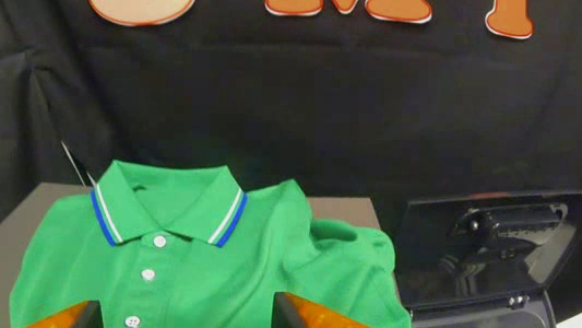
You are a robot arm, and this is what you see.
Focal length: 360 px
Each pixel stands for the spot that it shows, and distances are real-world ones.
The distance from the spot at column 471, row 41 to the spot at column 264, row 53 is 0.514m.
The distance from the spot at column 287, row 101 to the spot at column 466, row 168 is 0.543m.
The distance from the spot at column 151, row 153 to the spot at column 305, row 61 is 0.519m.
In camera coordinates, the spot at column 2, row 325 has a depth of 0.184m.
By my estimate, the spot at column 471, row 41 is 0.742m from the camera.
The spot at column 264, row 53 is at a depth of 0.782m.
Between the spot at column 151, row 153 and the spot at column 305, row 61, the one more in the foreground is the spot at column 305, row 61.
